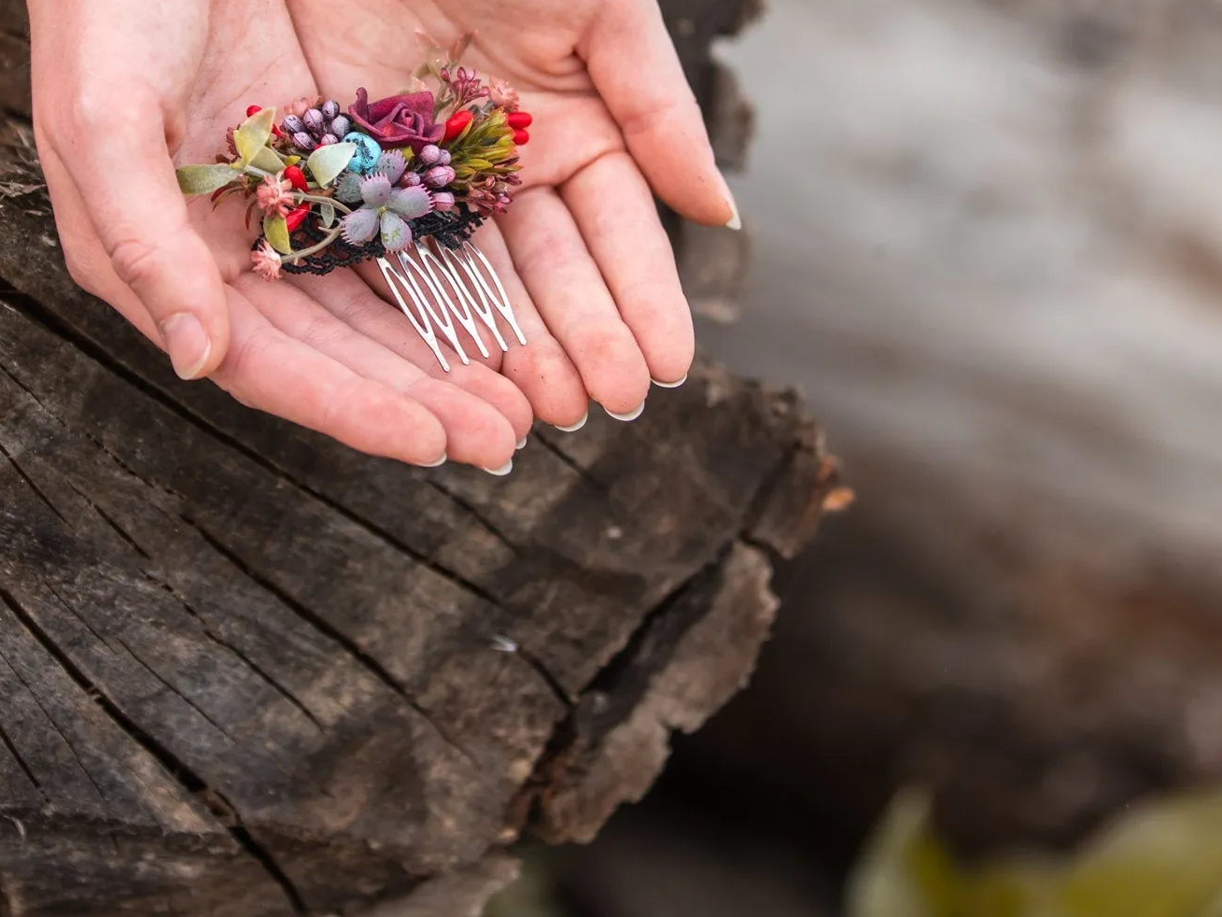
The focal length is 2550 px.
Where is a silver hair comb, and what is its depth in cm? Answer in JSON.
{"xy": [386, 197], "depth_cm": 64.6}
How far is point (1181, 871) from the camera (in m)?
0.935
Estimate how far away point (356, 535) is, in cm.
68.7
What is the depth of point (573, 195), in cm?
68.9
